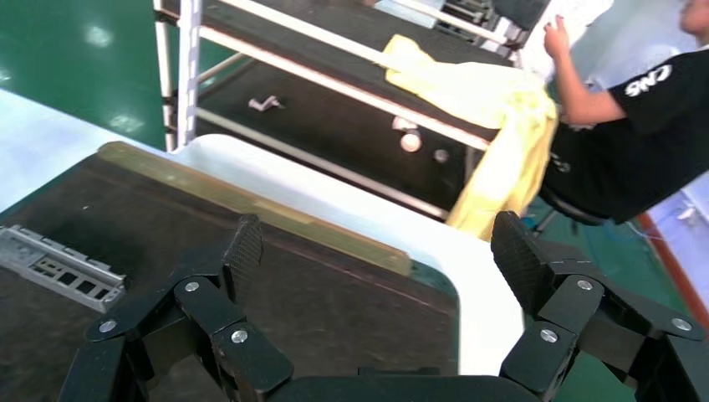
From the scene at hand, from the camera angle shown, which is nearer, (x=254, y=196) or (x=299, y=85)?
(x=254, y=196)

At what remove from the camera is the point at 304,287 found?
45.3 centimetres

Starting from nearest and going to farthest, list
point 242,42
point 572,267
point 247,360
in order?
1. point 247,360
2. point 572,267
3. point 242,42

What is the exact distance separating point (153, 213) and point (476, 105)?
0.823m

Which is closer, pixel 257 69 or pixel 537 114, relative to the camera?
pixel 537 114

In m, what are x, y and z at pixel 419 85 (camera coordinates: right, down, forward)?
(0.170, -0.319, 0.969)

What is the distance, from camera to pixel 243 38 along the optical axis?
88.6 cm

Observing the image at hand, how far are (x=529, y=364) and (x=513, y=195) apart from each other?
43.54 inches

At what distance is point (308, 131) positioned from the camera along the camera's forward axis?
1337mm

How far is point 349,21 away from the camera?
1.121m

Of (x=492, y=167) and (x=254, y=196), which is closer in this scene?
(x=254, y=196)

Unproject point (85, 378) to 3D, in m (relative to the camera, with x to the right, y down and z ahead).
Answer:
(-0.057, 0.037, 0.076)

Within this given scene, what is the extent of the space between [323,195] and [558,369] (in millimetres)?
563

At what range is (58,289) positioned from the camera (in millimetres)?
349

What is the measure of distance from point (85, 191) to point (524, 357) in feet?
1.632

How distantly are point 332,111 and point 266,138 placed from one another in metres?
0.350

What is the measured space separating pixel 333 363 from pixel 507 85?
2.874ft

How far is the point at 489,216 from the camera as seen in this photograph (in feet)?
3.595

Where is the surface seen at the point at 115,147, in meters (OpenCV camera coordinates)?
(-0.316, -0.076, 0.477)

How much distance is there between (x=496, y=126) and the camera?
989 mm

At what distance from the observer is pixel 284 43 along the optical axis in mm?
914

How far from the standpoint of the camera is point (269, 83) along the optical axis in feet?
4.731

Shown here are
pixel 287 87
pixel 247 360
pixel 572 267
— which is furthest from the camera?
pixel 287 87
